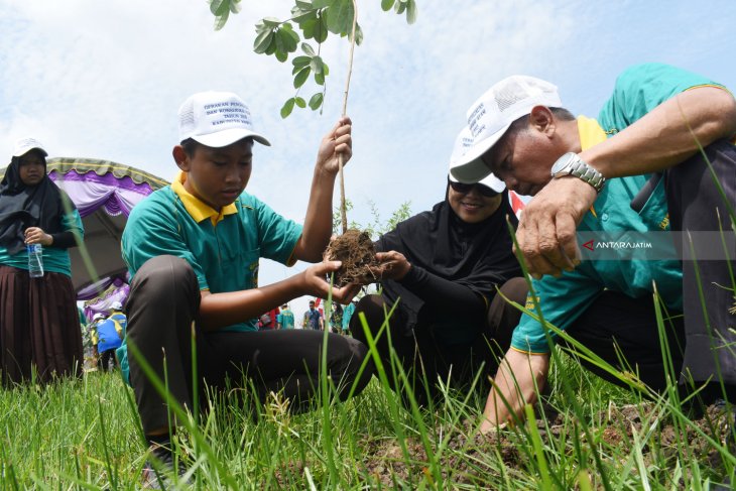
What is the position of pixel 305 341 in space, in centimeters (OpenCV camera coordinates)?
(-22, 34, 208)

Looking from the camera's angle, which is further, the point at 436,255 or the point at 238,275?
the point at 436,255

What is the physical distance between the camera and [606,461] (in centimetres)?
98

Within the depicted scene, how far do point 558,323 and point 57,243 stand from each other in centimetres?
346

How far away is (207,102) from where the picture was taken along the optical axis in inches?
83.2

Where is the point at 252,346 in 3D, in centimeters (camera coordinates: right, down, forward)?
(-40, 35, 201)

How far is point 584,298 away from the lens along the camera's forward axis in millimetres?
1866

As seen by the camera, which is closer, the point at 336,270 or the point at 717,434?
the point at 717,434

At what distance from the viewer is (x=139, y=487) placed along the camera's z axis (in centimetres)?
122

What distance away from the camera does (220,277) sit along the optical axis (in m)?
2.12

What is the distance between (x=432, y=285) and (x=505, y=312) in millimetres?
295

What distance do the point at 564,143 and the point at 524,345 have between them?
2.05 ft

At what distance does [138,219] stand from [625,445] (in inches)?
62.2

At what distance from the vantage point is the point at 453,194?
266 cm

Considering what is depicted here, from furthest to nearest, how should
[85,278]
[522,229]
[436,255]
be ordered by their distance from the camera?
[85,278], [436,255], [522,229]

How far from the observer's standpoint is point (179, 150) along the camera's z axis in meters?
2.13

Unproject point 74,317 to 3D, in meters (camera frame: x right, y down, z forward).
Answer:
(-2.16, 0.53, 4.27)

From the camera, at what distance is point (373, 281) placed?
1950 millimetres

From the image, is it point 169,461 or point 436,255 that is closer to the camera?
point 169,461

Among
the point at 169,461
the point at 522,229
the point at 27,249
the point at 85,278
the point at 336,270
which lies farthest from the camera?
the point at 85,278

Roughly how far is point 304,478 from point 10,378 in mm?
3361

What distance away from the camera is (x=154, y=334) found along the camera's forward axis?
5.40ft

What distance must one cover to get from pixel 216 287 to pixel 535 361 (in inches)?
44.8
